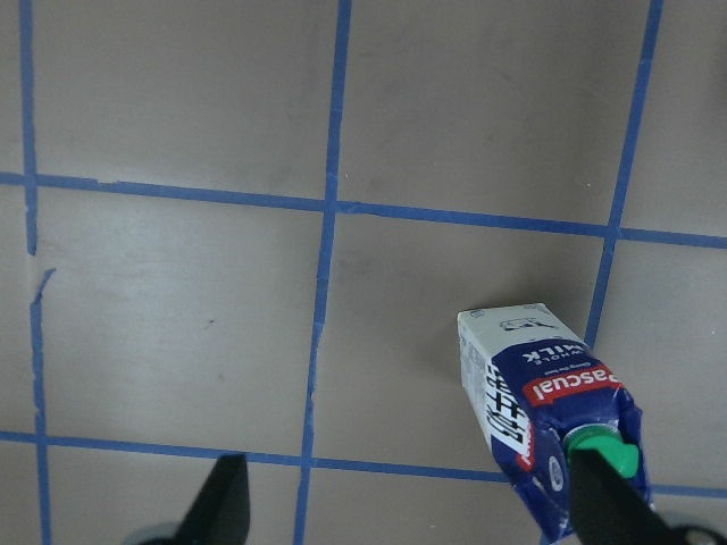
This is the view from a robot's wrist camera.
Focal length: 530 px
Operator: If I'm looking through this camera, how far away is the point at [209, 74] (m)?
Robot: 0.410 metres
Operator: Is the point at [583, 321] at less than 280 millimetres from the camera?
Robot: Nope
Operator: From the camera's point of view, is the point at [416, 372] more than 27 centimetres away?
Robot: Yep
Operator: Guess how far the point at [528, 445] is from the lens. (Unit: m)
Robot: 0.325 metres
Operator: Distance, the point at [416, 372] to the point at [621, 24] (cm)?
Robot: 32.6 centimetres
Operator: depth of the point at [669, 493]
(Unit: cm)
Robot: 50.6 centimetres
